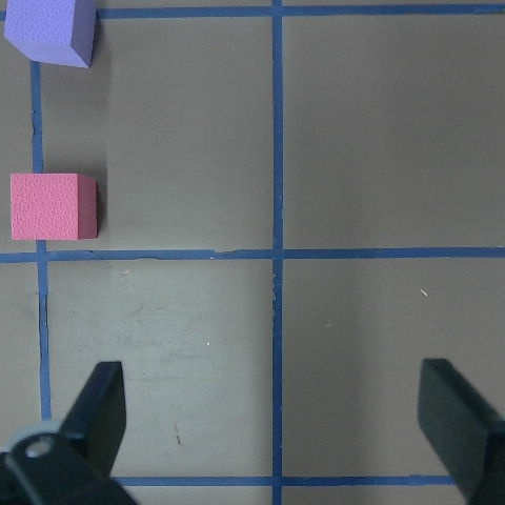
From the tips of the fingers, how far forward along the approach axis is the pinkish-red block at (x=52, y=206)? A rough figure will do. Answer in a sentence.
Only counting the approach direction, the pinkish-red block at (x=52, y=206) is forward of the fingertip plane by 29 cm.
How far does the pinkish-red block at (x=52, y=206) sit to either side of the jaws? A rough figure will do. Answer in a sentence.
I need to move sideways to line up with the pinkish-red block at (x=52, y=206), and the move is 18 cm to the left.
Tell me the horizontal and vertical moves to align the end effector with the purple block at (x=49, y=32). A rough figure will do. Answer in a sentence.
To face the purple block at (x=49, y=32) head-on, the hand should translate 18 cm to the left and 17 cm up.
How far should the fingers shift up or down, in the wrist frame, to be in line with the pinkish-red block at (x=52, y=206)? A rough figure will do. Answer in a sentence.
In the eye-in-hand camera, the up/down gap between the gripper's aim and the pinkish-red block at (x=52, y=206) is 2 cm up.
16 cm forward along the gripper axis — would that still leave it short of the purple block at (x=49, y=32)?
Yes.
